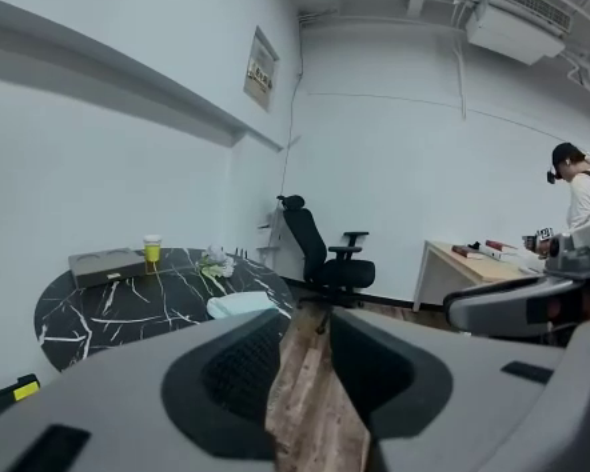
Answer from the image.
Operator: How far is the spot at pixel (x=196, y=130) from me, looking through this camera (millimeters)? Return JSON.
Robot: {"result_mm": 1007}
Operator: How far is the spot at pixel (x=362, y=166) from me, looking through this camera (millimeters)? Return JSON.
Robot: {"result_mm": 1791}
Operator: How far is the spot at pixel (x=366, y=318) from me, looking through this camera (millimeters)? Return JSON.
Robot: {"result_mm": 97}
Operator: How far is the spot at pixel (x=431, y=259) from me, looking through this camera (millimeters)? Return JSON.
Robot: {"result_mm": 1752}
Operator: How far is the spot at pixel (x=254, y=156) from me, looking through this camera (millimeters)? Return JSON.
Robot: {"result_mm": 1511}
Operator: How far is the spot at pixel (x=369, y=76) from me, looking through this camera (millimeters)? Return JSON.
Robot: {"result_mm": 1581}
